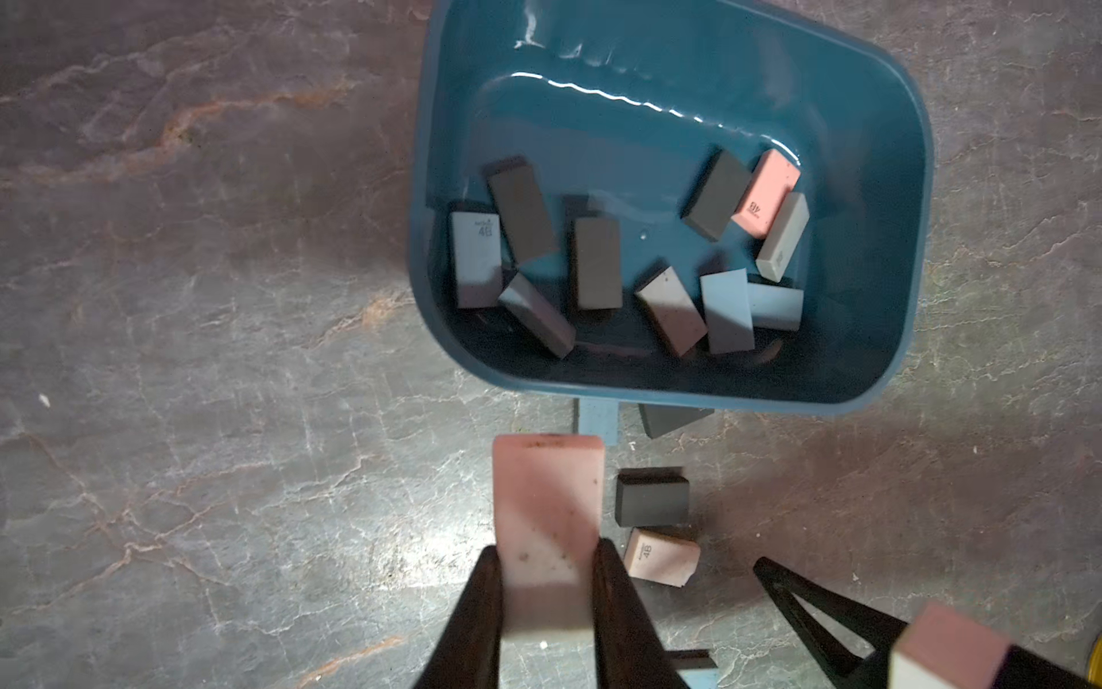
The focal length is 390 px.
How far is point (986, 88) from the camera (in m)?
0.285
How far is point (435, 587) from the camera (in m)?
0.215
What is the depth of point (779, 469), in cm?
26.3
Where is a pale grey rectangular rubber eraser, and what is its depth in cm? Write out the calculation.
Position in the image: (476, 228)
Opposite edges: (453, 260), (501, 257)
Size in the image = √((501 − 453)² + (260 − 257)²) = 48 px
Real size ≈ 2.4 cm
Distance from the camera = focal length × real size / size in the image = 390 × 2.4 / 48 = 19.5 cm
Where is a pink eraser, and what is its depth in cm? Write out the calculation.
Position in the image: (775, 173)
Opposite edges: (745, 229), (785, 158)
Size in the image = √((785 − 745)² + (229 − 158)²) = 81 px
Real size ≈ 4.8 cm
Distance from the camera = focal length × real size / size in the image = 390 × 4.8 / 81 = 23.1 cm
